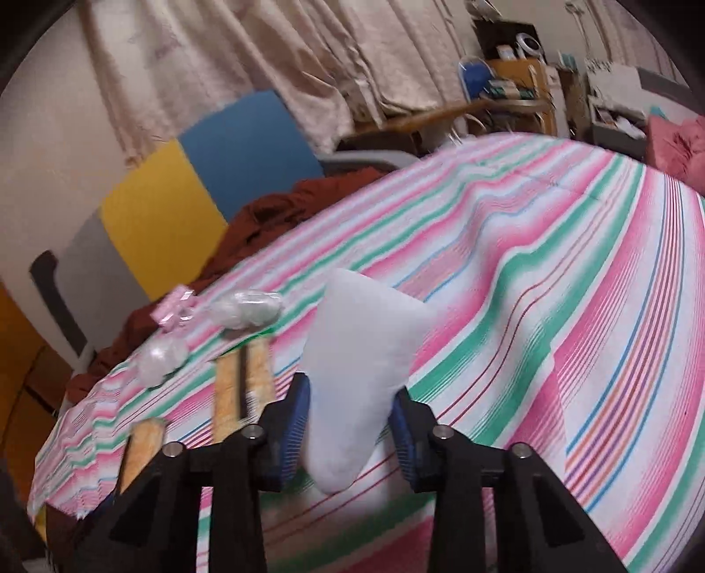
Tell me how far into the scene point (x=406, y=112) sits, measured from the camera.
About 87.8 cm.
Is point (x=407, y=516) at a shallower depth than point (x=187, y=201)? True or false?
true
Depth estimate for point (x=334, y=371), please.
12.0 cm or so.
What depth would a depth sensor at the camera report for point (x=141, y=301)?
Its depth is about 75.1 cm.
